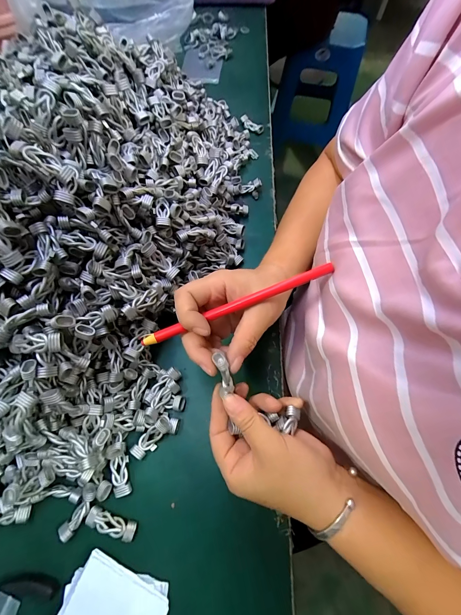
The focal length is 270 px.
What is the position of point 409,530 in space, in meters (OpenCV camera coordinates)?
(0.118, 0.146, 0.180)

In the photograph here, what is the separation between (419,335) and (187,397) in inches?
8.77

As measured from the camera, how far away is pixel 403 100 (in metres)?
0.189

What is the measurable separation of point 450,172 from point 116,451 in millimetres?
333

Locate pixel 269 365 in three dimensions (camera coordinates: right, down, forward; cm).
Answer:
(4.4, 6.6, 31.1)

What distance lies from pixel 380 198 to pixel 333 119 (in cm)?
129.3

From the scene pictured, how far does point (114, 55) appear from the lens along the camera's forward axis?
0.310m

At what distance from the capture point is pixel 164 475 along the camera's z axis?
26.5cm

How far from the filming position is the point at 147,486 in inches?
10.27

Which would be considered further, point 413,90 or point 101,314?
point 101,314

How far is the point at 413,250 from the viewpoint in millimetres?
184

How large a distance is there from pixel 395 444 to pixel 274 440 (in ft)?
0.266

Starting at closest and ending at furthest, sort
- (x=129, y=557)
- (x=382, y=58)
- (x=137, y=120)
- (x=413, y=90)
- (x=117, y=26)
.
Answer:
(x=413, y=90) → (x=129, y=557) → (x=137, y=120) → (x=117, y=26) → (x=382, y=58)

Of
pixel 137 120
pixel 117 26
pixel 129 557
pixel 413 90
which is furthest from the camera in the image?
pixel 117 26

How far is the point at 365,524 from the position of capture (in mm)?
186

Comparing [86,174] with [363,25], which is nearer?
[86,174]

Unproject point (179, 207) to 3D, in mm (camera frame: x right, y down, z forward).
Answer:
(-55, -108, 295)

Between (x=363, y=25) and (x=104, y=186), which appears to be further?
(x=363, y=25)

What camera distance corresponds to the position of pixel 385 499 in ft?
0.649

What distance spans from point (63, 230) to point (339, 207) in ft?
0.801

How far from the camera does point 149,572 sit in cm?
23.6

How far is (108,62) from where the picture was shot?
11.87 inches

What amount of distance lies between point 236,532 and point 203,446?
0.254 ft
